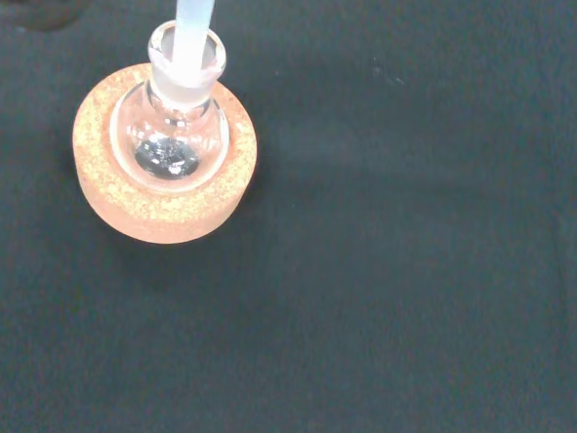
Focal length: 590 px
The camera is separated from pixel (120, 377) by 254mm.
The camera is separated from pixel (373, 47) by 349mm.
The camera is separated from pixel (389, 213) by 314mm.
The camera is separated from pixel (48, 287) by 258mm.
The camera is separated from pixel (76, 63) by 296mm.
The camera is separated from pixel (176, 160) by 257mm.
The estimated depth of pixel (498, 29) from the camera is 379mm.
